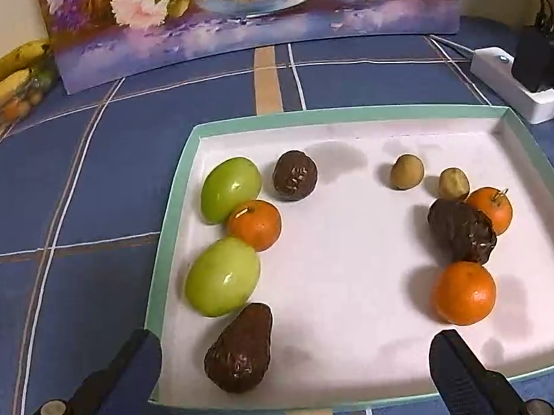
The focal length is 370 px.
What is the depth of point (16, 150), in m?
0.385
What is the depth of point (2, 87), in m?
0.405
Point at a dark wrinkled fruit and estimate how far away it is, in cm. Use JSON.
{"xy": [235, 361], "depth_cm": 17.9}
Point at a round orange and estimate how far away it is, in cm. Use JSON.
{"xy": [462, 296], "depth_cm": 18.7}
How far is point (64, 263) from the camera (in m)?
0.267
